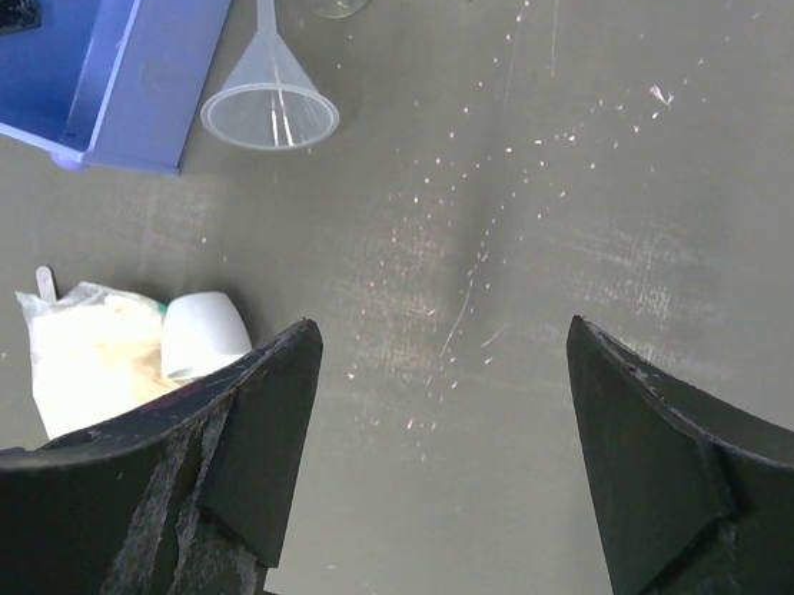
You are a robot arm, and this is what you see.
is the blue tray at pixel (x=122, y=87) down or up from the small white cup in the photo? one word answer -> Up
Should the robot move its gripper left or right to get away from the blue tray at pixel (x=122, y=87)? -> Right
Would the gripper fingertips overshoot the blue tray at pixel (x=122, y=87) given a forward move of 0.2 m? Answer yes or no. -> Yes
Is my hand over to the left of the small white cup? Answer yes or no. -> No
